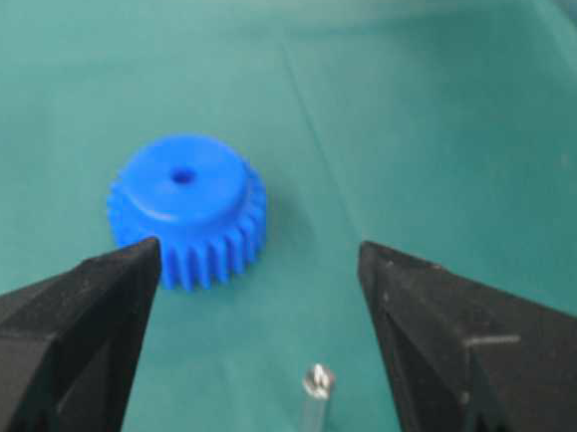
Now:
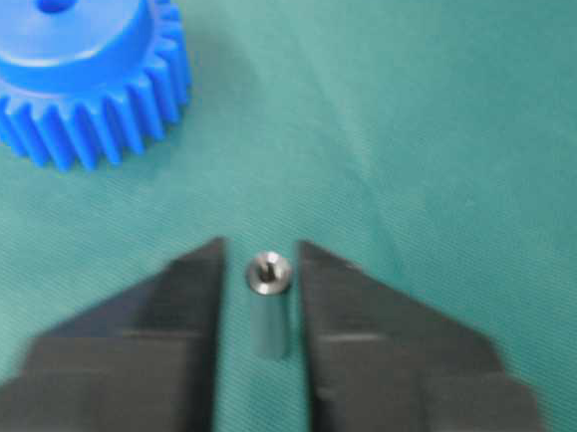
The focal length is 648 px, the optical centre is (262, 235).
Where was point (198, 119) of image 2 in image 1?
[269, 261]
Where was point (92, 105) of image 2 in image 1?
[200, 248]
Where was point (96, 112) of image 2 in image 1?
[201, 253]
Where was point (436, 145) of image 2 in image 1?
hidden
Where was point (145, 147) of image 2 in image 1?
[230, 279]
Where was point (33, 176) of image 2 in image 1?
hidden
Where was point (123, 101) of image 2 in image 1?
[220, 246]
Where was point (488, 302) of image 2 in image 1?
hidden
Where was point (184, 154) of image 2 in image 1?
[257, 286]
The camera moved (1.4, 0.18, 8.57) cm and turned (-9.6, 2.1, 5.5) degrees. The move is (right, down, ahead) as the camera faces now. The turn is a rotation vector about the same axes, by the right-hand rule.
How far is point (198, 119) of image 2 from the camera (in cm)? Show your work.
Same point in image 1: (269, 261)
Lens distortion: small
Without the rotation = (269, 261) rotated by (9.6, -2.1, -5.5) degrees = (242, 152)
Parallax in x = 242 - 198 = 44 px
Pixels from centre = 242 - 262 = -20 px
Depth = (focal length * move right - pixels from centre * move ahead) / parallax = (648 * 1.4 - (-20) * 8.57) / 44 = (907.2 - (-171.4)) / 44 = 1078.6 / 44 = 24.5 cm
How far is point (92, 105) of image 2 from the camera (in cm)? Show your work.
Same point in image 1: (200, 248)
Lens distortion: small
Without the rotation = (200, 248) rotated by (9.6, -2.1, -5.5) degrees = (171, 146)
Parallax in x = 171 - 92 = 79 px
Pixels from centre = 171 - 262 = -91 px
Depth = (focal length * move right - pixels from centre * move ahead) / parallax = (648 * 1.4 - (-91) * 8.57) / 79 = (907.2 - (-779.87)) / 79 = 1687.07 / 79 = 21.4 cm
